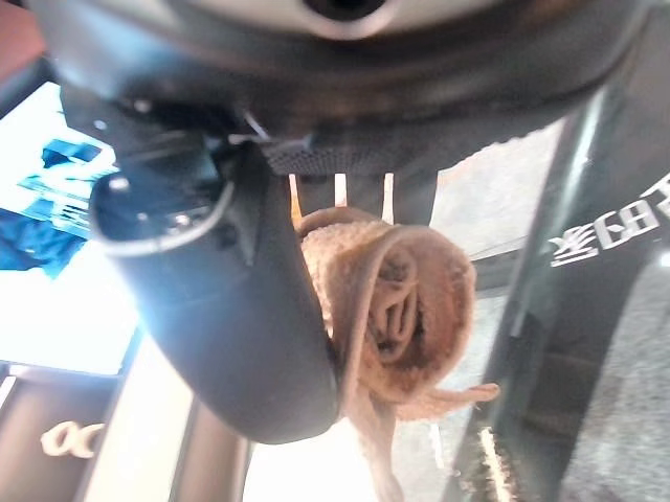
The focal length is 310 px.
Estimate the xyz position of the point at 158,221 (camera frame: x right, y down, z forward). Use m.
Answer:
(-0.029, -0.007, 0.052)

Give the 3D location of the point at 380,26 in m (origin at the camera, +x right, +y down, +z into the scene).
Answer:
(0.006, -0.030, 0.040)

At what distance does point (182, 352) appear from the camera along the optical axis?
6.2 centimetres

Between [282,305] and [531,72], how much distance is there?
56 mm

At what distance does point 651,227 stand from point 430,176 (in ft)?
0.492

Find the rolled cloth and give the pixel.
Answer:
(397,304)

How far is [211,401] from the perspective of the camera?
6.9cm

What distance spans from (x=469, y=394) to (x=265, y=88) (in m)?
0.129

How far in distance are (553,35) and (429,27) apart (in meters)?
0.017

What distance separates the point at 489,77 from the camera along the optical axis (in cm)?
4.6

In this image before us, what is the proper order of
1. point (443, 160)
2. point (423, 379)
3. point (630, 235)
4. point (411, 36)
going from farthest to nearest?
1. point (630, 235)
2. point (423, 379)
3. point (443, 160)
4. point (411, 36)

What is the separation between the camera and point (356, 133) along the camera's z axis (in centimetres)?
5.4

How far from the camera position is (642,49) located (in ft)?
0.624

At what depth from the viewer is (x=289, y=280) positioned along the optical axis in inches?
2.46

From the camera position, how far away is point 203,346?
0.062 metres

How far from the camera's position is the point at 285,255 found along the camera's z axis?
0.061 m

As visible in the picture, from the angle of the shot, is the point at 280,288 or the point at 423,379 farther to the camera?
the point at 423,379
